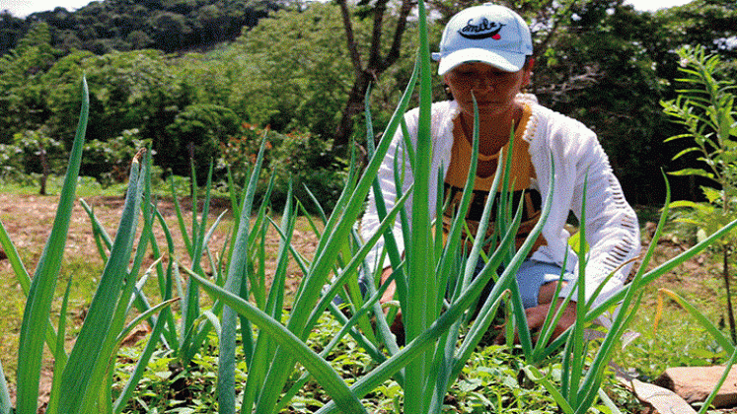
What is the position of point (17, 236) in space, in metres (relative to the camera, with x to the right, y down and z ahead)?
(-2.57, 0.21, 4.29)

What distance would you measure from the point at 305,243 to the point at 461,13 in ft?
10.3

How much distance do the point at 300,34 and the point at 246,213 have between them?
38.9 ft

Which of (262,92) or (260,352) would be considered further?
(262,92)

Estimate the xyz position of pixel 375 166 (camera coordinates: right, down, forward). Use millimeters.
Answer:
(6, -35, 503)

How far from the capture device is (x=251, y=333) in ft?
2.02

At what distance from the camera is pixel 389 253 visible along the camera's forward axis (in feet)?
2.27

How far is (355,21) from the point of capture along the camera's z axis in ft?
33.7

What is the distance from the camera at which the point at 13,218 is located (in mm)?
4891

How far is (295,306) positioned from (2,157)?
10.5 meters

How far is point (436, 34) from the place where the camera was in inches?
328

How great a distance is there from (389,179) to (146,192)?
1.22 meters

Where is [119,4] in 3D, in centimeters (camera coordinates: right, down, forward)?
(-1428, -1165, 3369)

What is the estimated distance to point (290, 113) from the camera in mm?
10156

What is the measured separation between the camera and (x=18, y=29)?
23.7 m

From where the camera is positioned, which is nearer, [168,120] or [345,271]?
[345,271]

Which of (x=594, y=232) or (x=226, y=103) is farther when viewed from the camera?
(x=226, y=103)

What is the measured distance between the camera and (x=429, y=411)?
1.78ft

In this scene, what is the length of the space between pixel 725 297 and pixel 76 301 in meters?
2.91

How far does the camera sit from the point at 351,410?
18.2 inches

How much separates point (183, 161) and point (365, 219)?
26.7 feet

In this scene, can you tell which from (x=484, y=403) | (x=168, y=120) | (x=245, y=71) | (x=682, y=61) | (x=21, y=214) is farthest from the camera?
(x=245, y=71)

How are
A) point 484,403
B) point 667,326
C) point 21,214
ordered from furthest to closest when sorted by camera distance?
point 21,214, point 667,326, point 484,403
